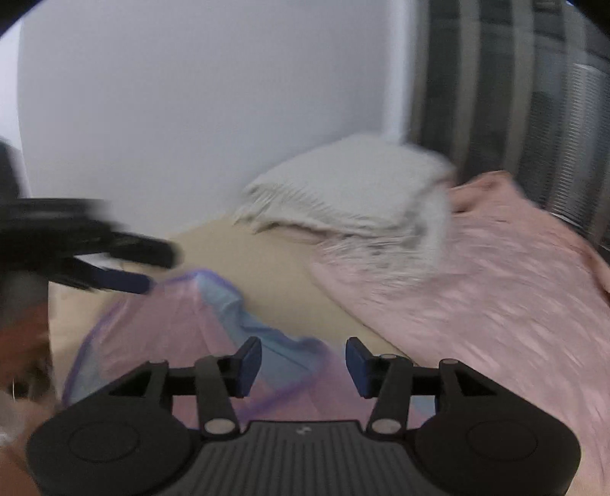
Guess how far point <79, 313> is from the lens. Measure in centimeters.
28.4

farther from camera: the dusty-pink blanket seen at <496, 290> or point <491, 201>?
point <491, 201>

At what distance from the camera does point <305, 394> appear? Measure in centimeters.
22.1

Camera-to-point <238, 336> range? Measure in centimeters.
27.2

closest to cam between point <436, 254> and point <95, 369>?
point <95, 369>

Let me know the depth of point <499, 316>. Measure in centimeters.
27.6

